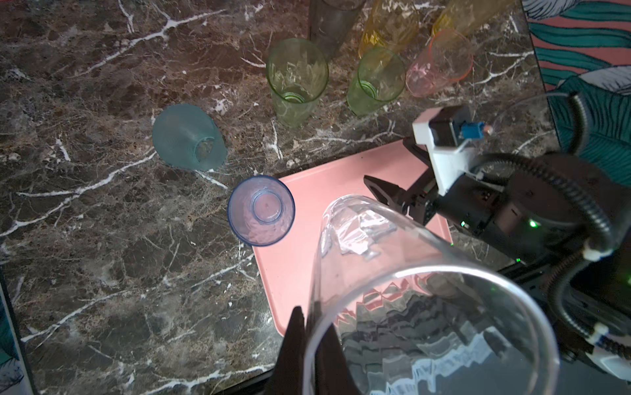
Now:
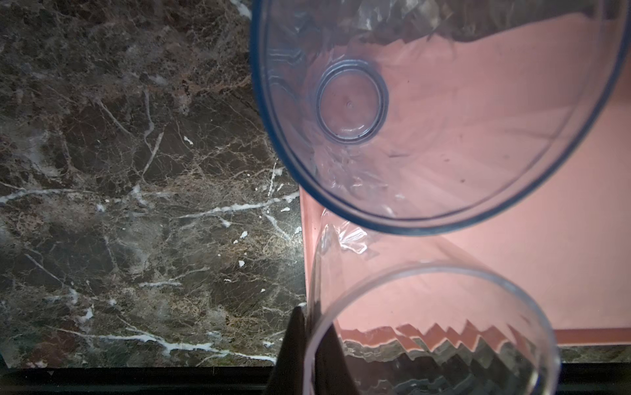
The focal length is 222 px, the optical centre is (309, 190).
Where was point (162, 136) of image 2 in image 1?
[179, 245]
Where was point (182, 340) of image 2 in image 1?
[199, 375]
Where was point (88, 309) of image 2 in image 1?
[131, 375]
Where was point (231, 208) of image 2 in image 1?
[220, 272]
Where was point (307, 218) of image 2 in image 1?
[260, 264]
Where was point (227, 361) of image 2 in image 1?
[231, 380]
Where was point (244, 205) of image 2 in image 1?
[226, 269]
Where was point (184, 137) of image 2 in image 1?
[191, 242]
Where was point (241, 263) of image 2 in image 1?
[230, 304]
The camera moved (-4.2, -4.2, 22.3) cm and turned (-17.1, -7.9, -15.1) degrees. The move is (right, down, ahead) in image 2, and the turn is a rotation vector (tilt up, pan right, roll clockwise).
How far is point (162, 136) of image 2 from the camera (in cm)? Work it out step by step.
Match in image 1: (179, 245)
Lens distortion: small
Corrected for the turn = (179, 245) rotated by (17.1, 7.9, 15.1) degrees = (217, 148)
Shift in x = 217 - 162 = 55 px
Pixels from centre = 217 - 309 = -92 px
Depth = (focal length × move right - pixels from centre × move ahead) / shift = (222 × (-4.2) - (-92) × 22.3) / 55 = (-932.4 - (-2051.6)) / 55 = 1119.2 / 55 = 20.3 cm
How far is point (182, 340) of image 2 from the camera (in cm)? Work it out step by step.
Match in image 1: (199, 375)
Lens distortion: small, but non-square pixels can throw off triangulation
Depth ≈ 25.9 cm
